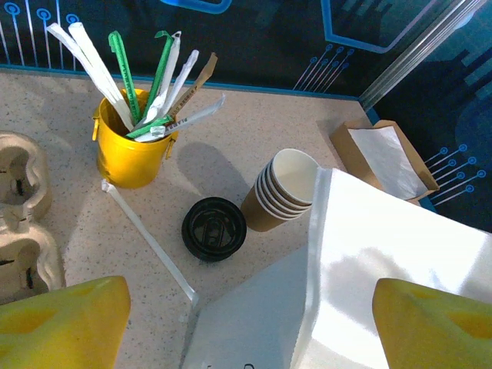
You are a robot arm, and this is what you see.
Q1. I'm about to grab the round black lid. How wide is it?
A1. 9.0 centimeters

